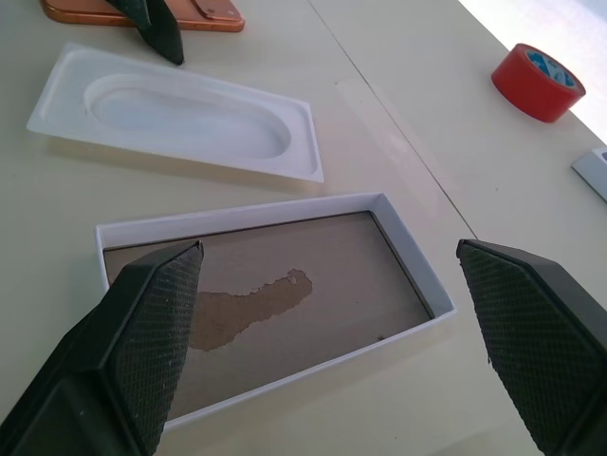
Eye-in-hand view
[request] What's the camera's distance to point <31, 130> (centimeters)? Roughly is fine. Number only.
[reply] 21
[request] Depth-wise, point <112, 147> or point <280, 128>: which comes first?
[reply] point <112, 147>
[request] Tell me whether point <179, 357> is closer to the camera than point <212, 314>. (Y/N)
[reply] Y
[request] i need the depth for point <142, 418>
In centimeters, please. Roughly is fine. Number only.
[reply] 6
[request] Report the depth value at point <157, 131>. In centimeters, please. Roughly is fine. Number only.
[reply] 25
